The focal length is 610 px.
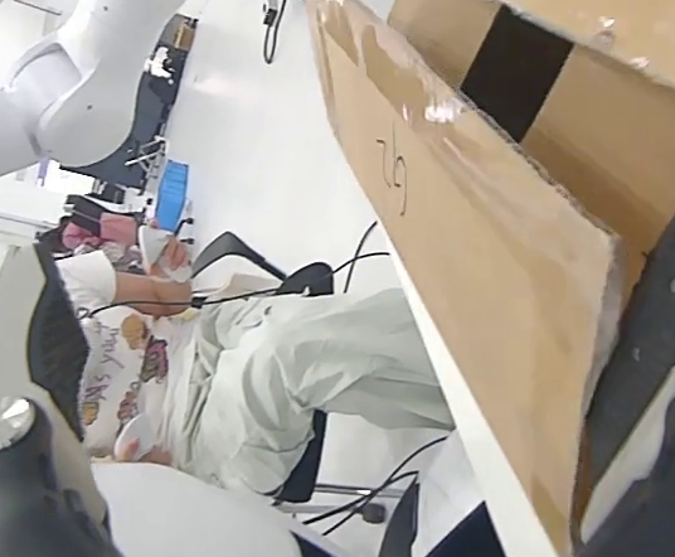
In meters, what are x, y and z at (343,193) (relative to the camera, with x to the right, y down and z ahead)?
(0.003, -0.327, 2.307)

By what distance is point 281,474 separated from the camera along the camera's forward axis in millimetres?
991

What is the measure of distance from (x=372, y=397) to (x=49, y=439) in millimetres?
787

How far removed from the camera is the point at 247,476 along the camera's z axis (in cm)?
99.3

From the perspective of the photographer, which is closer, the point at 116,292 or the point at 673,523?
the point at 673,523

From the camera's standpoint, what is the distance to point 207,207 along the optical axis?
4013 millimetres

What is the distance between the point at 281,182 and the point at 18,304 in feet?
9.460

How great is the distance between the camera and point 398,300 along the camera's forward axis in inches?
34.85

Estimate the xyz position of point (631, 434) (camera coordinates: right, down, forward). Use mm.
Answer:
(41, 22, 84)

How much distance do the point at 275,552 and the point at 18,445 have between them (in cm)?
49.1

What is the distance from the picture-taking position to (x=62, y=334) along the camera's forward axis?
0.106 m

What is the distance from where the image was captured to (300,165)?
2742mm

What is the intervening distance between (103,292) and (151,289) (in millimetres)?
83

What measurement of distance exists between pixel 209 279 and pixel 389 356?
53.6 cm

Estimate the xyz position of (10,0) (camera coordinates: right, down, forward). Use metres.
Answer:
(-3.212, -2.686, 5.630)

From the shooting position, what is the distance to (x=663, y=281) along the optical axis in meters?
0.092

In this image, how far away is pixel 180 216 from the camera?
14.893ft

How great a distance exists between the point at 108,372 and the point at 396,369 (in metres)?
0.526

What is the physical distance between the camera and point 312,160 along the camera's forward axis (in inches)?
103.21
